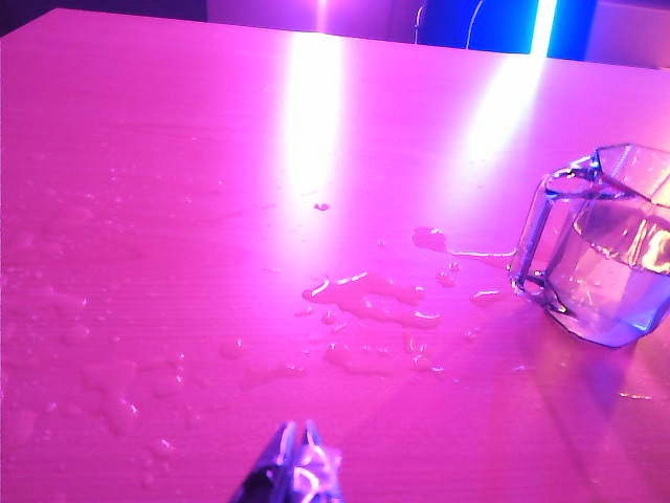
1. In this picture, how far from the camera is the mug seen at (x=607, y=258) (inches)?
About 10.2 in
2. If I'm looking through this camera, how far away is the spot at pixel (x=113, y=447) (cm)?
About 21.4 cm
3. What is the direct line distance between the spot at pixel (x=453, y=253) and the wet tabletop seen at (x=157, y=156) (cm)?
About 27.4 cm
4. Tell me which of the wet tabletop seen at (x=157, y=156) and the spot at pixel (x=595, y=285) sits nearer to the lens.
The spot at pixel (x=595, y=285)
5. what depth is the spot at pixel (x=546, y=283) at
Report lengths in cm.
About 30.5 cm
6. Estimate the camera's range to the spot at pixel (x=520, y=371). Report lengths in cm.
About 27.3 cm
